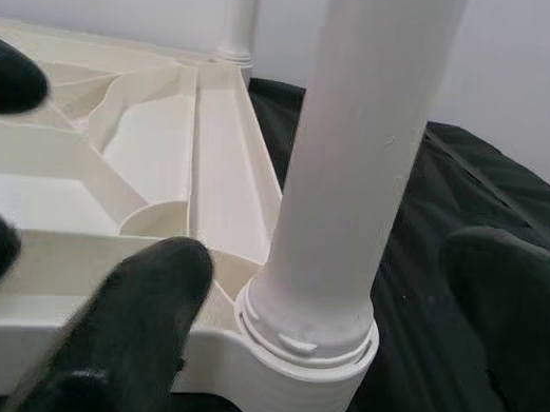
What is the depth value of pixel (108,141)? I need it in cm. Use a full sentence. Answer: From where the picture was taken, pixel (108,141) is about 32.2 centimeters away.
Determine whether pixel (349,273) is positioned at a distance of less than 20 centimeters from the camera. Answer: yes
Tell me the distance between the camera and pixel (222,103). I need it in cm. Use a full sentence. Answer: The image puts pixel (222,103) at a depth of 47.5 centimeters.
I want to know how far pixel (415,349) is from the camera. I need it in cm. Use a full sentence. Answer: The distance from the camera to pixel (415,349) is 19.5 centimeters.
